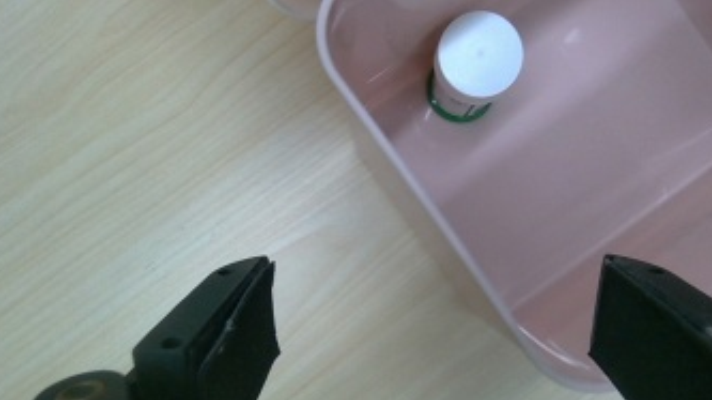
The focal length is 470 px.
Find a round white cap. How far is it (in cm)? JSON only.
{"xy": [482, 50], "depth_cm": 21.5}
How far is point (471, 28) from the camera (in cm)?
21.5
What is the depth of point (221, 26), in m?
0.26
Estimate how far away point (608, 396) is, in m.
0.28
